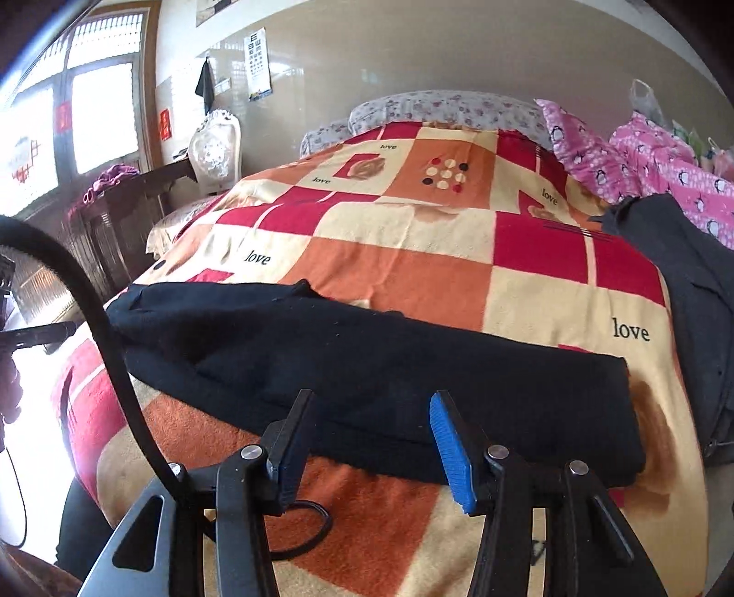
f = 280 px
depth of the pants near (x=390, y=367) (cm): 19.0
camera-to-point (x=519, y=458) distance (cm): 7.0
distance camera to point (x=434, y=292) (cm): 30.1
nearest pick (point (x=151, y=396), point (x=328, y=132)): point (x=151, y=396)
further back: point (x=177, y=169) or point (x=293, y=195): point (x=177, y=169)
